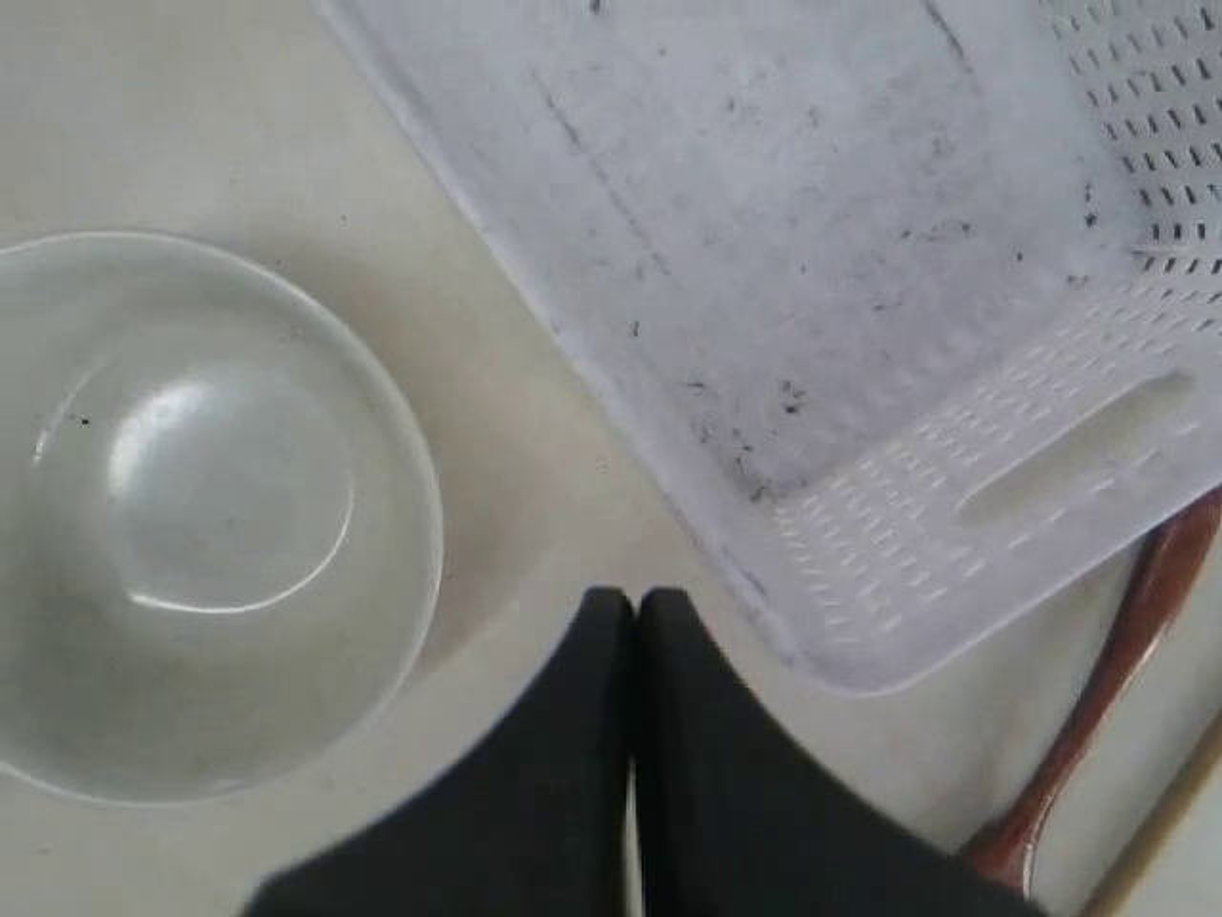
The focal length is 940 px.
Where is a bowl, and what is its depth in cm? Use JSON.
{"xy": [193, 514], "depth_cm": 25.6}
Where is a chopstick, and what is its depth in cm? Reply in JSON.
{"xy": [1154, 849], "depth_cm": 28.2}
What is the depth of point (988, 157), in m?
0.248
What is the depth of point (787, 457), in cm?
25.9
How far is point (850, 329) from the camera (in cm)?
25.4
